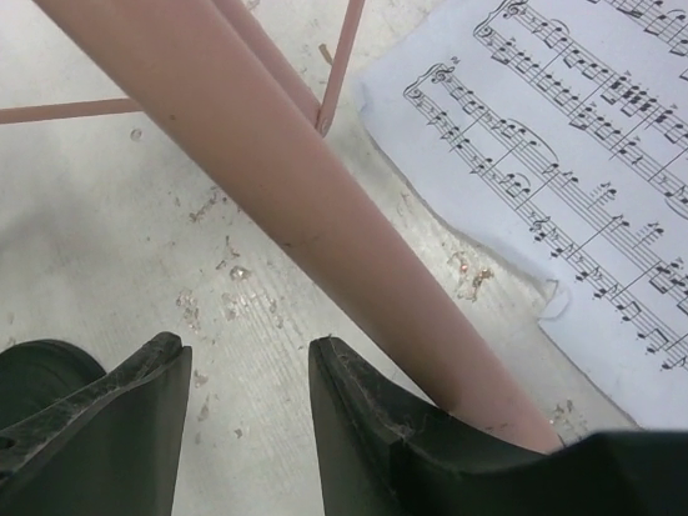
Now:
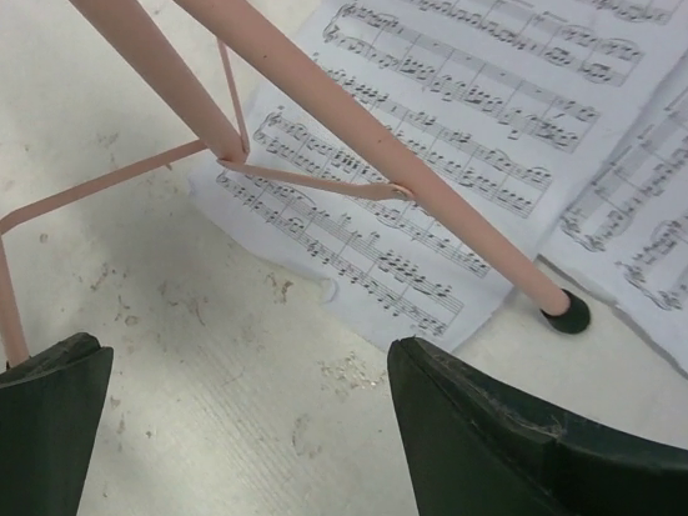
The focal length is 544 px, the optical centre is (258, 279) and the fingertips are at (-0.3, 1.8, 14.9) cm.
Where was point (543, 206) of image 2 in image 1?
out of view
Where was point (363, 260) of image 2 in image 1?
[625, 265]
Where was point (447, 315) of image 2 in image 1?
out of view
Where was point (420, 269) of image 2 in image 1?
out of view
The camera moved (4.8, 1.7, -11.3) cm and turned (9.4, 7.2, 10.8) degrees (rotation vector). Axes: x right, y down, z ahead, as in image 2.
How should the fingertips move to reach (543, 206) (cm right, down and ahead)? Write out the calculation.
In image 1: out of view, so can't triangulate
Estimated depth ≈ 29.9 cm
Right of the camera = (x − centre x) × depth ÷ focal length = (543 − 258) × 29.9 ÷ 544 = 15.7 cm
Down from the camera = (y − centre y) × depth ÷ focal length = (206 − 279) × 29.9 ÷ 544 = -4.0 cm
From the fingertips = (right, down, depth) − fingertips = (15.7, -4.0, 29.9) − (-0.3, 1.8, 14.9) = (16.0, -5.8, 15.0) cm
Between the fingers? no
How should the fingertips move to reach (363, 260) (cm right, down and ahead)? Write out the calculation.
In image 1: (625, 265)
Lens distortion: small
Without the rotation = (625, 265) rotated by (-9.4, -7.2, -10.8) degrees = (533, 294)
Shift in x = 533 − 363 = 170 px
Pixels from centre = 533 − 258 = 275 px
Depth = (focal length × move right − pixels from centre × move ahead) ÷ shift = (544 × 4.8 − 275 × (-11.3)) ÷ 170 = (2611.2 − (-3107.5)) ÷ 170 = 5718.7 ÷ 170 = 33.6 cm
Right of the camera = (x − centre x) × depth ÷ focal length = (363 − 258) × 33.6 ÷ 544 = 6.5 cm
Down from the camera = (y − centre y) × depth ÷ focal length = (260 − 279) × 33.6 ÷ 544 = -1.2 cm
From the fingertips = (right, down, depth) − fingertips = (6.5, -1.2, 33.6) − (-0.3, 1.8, 14.9) = (6.8, -3.0, 18.7) cm
Between the fingers? no
